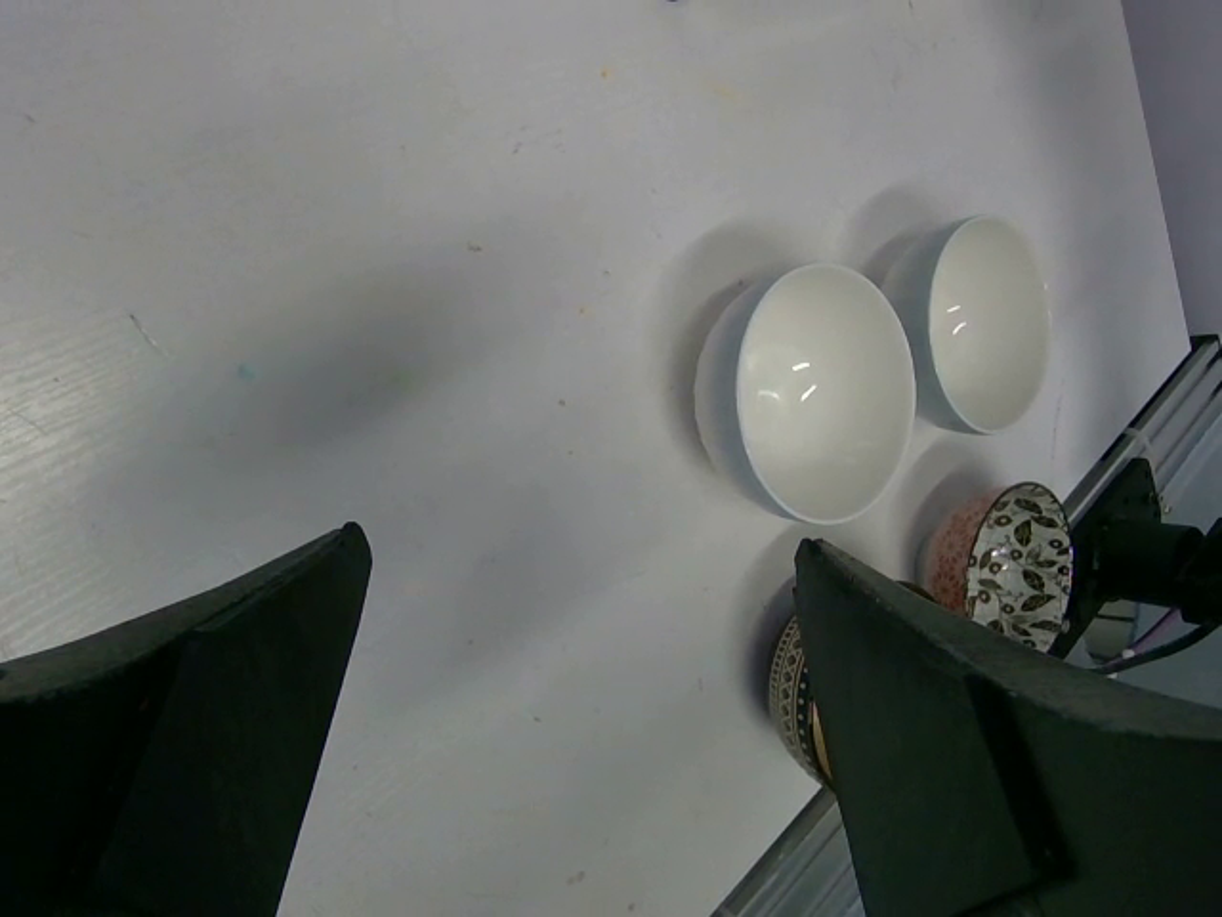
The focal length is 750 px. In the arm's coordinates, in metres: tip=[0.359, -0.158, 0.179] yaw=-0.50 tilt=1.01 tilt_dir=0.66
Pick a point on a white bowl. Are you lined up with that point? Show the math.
White bowl: pixel (804, 373)
Where the gripper would land, going straight down: (369, 509)
Offset right in the picture: about 0.216 m
Offset up in the picture: about 0.066 m
Picture right, in the arm's axes = (cos(yaw), sin(yaw)) = (cos(-0.50), sin(-0.50)) = (0.878, -0.479)
Picture up, in the arm's axes = (-sin(yaw), cos(yaw)) = (0.479, 0.878)
Move = offset right * picture right + offset up * picture up = 0.216 * (0.878, -0.479) + 0.066 * (0.479, 0.878) = (0.221, -0.046) m
Goal = tip + move = (0.359, -0.158) + (0.221, -0.046) = (0.580, -0.204) m
Distance to move = sqrt(0.221^2 + (-0.046)^2) = 0.226 m
Lined up (within 0.02 m)? 0.226 >= 0.02, so no
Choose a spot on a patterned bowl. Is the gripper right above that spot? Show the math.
Patterned bowl: pixel (999, 558)
Where the gripper would land, going straight down: (369, 509)
Offset right in the picture: about 0.409 m
Offset up in the picture: about -0.042 m
Picture right, in the arm's axes = (cos(yaw), sin(yaw)) = (cos(-0.50), sin(-0.50)) = (0.878, -0.479)
Picture up, in the arm's axes = (-sin(yaw), cos(yaw)) = (0.479, 0.878)
Move = offset right * picture right + offset up * picture up = 0.409 * (0.878, -0.479) + (-0.042) * (0.479, 0.878) = (0.339, -0.233) m
Goal = tip + move = (0.359, -0.158) + (0.339, -0.233) = (0.698, -0.391) m
Distance to move = sqrt(0.339^2 + (-0.233)^2) = 0.411 m
Lined up (within 0.02 m)? 0.411 >= 0.02, so no
